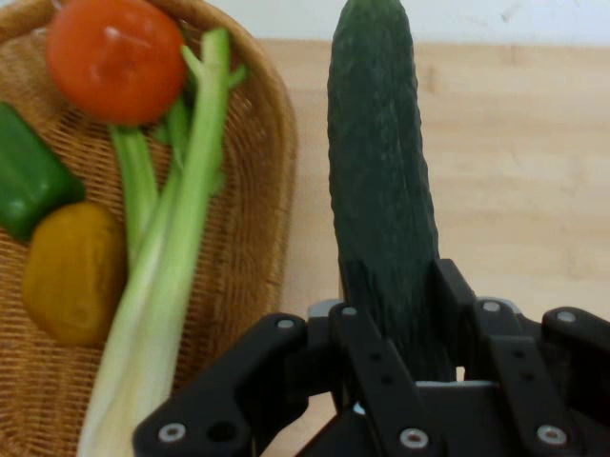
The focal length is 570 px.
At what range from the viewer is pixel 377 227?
186 millimetres

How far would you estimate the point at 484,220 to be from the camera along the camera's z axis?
41.2 cm

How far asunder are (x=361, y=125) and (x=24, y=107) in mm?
337

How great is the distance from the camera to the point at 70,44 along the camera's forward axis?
0.362 meters

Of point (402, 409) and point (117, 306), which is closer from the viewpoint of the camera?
point (402, 409)

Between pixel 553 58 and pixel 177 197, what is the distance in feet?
1.013

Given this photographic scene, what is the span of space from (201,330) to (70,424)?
0.102m

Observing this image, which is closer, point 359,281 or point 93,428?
point 359,281

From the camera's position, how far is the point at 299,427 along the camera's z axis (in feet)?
1.260

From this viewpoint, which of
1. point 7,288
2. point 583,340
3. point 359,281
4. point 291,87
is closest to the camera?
point 583,340

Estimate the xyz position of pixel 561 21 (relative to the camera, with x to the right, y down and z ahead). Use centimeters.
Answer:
(21.1, -17.1, 48.0)

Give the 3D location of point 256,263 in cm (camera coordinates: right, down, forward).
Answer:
(-3.2, 2.3, 37.7)

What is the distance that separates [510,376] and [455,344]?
51 mm

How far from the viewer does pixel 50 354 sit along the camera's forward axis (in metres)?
0.392

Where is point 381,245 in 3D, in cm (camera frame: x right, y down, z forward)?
(2.4, 0.6, 18.4)

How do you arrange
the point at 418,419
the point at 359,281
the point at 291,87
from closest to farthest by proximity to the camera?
the point at 418,419 < the point at 359,281 < the point at 291,87

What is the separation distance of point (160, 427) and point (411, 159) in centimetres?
12.7

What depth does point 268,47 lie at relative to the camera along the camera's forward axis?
1.536 ft

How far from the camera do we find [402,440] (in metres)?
0.093

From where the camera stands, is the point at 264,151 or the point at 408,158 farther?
the point at 264,151

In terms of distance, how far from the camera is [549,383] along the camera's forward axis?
107 millimetres

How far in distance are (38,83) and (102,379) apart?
236 mm

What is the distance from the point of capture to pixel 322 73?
45.7cm
